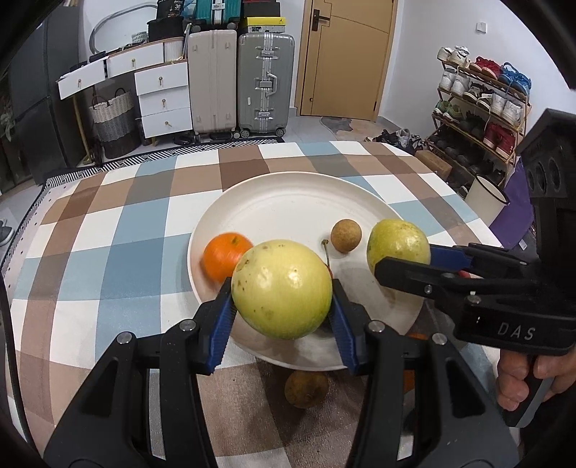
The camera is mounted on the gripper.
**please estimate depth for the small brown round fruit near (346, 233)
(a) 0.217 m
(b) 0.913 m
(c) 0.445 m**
(a)

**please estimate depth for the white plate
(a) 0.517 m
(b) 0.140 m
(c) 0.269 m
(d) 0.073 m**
(c)

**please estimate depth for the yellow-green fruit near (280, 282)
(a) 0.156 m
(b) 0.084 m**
(b)

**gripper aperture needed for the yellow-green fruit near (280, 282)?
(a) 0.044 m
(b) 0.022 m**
(a)

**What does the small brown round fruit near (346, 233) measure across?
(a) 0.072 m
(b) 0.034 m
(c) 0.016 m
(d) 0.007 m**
(b)

